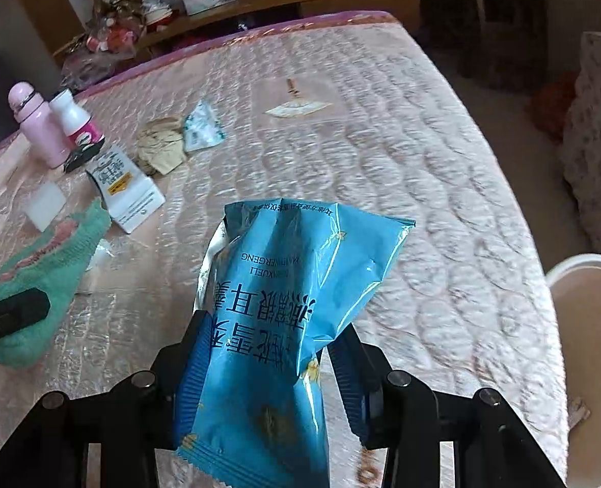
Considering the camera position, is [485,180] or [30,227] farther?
[30,227]

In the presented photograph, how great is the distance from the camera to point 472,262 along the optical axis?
186mm

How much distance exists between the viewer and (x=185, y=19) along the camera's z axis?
1125 millimetres

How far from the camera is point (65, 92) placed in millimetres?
318

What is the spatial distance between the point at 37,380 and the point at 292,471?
0.829ft

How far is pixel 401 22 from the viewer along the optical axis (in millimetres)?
1065

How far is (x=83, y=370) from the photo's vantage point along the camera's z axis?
0.19m

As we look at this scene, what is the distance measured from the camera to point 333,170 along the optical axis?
25.9cm

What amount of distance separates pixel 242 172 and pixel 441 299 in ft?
0.66

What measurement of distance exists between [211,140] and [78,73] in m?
1.45

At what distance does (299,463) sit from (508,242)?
0.637ft

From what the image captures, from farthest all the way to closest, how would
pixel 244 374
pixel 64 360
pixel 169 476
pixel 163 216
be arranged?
pixel 163 216 > pixel 64 360 > pixel 169 476 > pixel 244 374

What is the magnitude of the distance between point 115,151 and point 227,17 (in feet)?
3.81

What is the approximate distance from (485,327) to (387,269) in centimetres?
10.7

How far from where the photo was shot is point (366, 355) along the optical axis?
0.09 metres

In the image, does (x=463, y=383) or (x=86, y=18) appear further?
(x=86, y=18)

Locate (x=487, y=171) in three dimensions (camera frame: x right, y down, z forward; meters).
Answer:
(0.159, -0.060, 0.227)

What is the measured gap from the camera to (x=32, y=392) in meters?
0.18

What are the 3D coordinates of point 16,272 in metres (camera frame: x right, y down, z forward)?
(-0.166, 0.018, 0.128)

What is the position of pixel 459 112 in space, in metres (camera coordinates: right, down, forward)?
(0.171, -0.136, 0.281)

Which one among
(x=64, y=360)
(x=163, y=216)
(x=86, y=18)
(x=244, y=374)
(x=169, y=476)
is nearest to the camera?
(x=244, y=374)

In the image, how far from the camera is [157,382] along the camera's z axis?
2.78 inches
